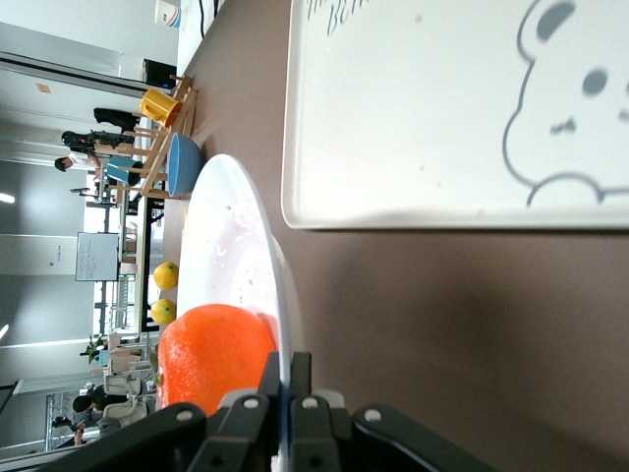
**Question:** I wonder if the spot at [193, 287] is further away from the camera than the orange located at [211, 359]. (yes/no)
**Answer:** yes

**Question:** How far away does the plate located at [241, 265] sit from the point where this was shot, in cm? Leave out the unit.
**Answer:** 25.6

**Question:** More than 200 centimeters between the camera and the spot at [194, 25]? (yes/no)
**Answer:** no

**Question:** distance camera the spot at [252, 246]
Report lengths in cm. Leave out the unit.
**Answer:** 24.1

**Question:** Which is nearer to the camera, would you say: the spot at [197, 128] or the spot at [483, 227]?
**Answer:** spot at [483, 227]

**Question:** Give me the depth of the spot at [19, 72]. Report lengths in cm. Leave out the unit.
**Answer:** 106.7

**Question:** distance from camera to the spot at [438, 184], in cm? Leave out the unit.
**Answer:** 22.9

